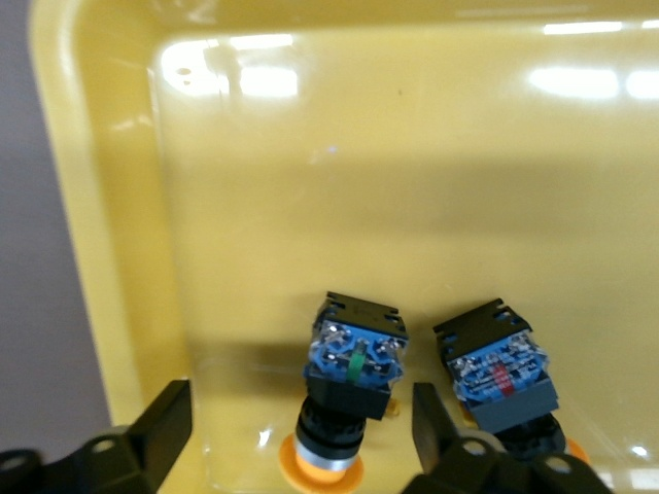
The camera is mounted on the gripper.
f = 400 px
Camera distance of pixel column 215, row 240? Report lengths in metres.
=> 0.170
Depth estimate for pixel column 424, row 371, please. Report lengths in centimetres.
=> 18.6
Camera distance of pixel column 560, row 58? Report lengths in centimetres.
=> 14.6
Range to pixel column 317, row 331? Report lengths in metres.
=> 0.161
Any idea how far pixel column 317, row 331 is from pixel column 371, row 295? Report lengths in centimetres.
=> 3.0
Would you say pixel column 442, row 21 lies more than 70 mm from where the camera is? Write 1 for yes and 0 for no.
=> 1
